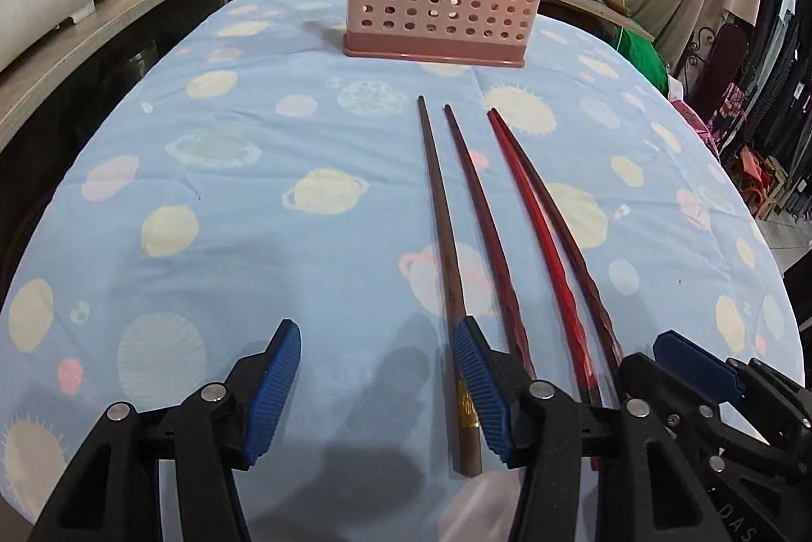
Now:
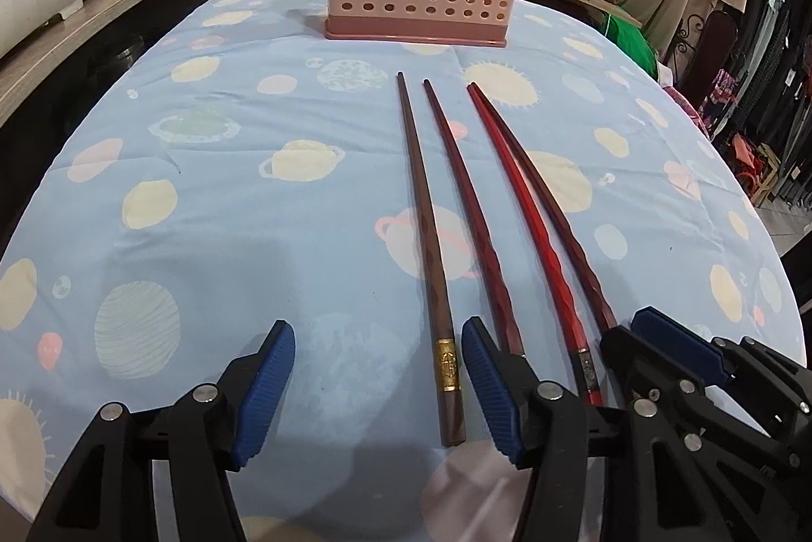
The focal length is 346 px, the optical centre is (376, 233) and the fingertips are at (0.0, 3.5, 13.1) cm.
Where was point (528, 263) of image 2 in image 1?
[545, 303]
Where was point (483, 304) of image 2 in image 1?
[501, 344]
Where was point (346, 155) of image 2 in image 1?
[369, 187]
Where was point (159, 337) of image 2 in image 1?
[185, 370]
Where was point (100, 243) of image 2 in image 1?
[119, 269]
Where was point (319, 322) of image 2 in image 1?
[346, 360]
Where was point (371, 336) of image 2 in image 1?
[397, 376]
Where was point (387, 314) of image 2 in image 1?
[412, 356]
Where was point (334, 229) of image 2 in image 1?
[359, 266]
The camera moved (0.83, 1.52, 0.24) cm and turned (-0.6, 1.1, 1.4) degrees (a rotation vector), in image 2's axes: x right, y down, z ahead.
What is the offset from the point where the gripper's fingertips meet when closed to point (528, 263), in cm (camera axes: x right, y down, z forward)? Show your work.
Same point in image 1: (545, 303)
Lens distortion: too large to triangulate
Depth by eye ~ 14.9 cm
Right of the camera ~ 7.1 cm
Down from the camera ~ 1.4 cm
From the fingertips = (right, down, depth) - fingertips = (7.1, 1.4, 14.9) - (0.0, 3.5, 13.1) = (7.1, -2.1, 1.8) cm
Between the fingers? no
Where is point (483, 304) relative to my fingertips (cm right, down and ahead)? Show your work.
Same point in image 1: (501, 344)
Lens distortion: too large to triangulate
Depth by eye ~ 13.6 cm
Right of the camera ~ 4.4 cm
Down from the camera ~ 2.9 cm
From the fingertips = (right, down, depth) - fingertips = (4.4, 2.9, 13.6) - (0.0, 3.5, 13.1) = (4.4, -0.6, 0.5) cm
Between the fingers? maybe
